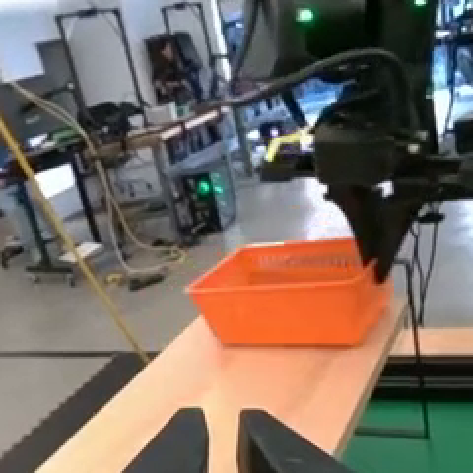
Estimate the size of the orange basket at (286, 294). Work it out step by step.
Physical span ≈ 15.9 cm
Edge pixels: (196, 302), (391, 289)
Span in the image = √((391 − 196)² + (302 − 289)²) = 195 px
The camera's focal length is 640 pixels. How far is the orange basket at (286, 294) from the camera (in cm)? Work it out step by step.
Distance = focal length × physical span ÷ span in the image = 640 × 15.9 ÷ 195 = 52.2 cm
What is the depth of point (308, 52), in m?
0.40
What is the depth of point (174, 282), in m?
4.00
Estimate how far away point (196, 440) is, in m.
0.09
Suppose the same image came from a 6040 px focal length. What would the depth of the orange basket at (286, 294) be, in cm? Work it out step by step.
Distance = focal length × physical span ÷ span in the image = 6040 × 15.9 ÷ 195 = 492.5 cm
